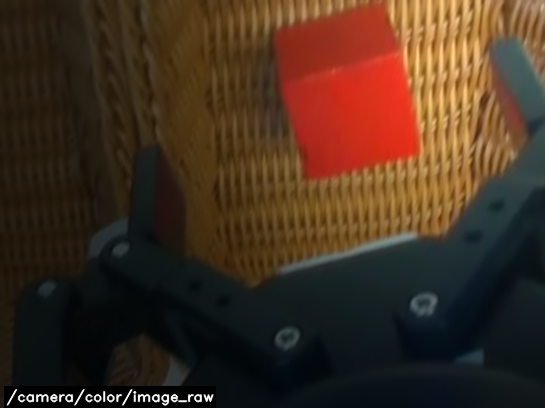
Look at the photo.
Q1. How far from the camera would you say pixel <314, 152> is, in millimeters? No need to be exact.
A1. 404 mm

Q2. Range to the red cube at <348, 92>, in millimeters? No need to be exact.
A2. 388 mm

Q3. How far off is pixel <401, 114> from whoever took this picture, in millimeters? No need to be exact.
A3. 394 mm

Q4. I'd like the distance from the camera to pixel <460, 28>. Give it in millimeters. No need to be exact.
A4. 432 mm

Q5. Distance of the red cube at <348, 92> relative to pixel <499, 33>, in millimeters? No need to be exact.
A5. 85 mm

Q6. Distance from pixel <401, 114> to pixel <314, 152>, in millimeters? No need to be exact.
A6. 39 mm

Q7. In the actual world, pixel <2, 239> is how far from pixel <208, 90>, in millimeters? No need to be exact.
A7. 141 mm

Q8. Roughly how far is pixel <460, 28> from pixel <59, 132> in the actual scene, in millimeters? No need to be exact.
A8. 192 mm

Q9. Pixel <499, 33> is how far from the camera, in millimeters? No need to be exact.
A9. 428 mm

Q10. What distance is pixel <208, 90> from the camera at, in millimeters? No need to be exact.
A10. 444 mm

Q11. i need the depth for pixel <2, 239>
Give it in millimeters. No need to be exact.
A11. 490 mm

